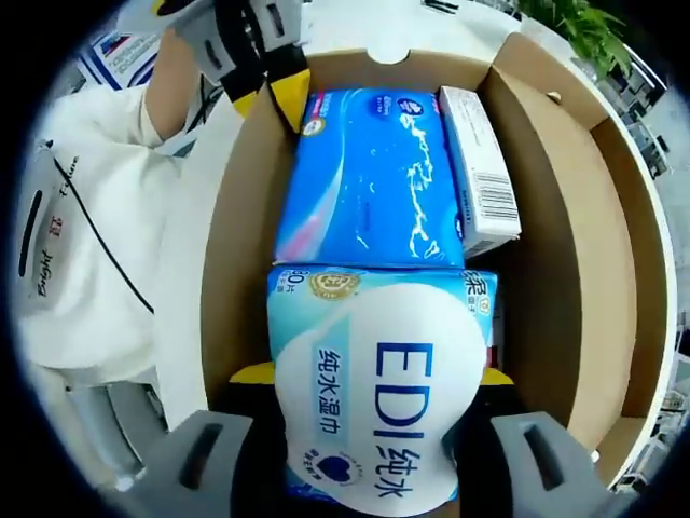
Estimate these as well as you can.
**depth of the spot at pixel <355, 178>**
It's roughly 11.1 cm from the lens.

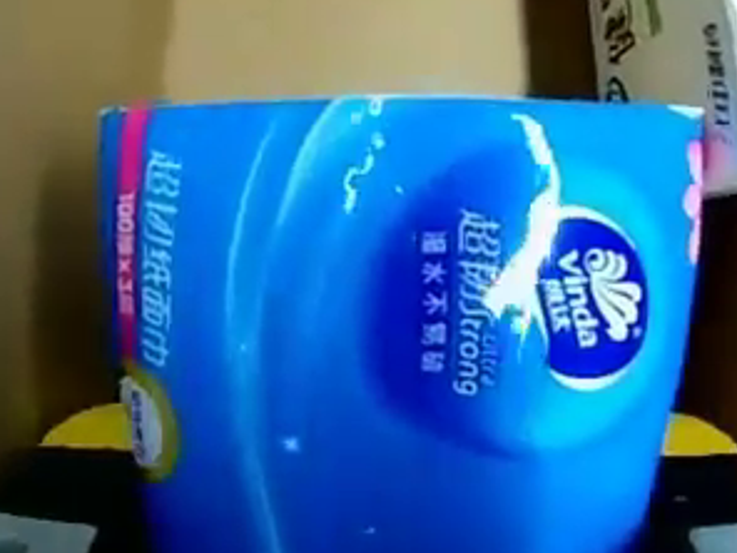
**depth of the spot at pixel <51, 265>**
It's roughly 10.6 cm from the lens.

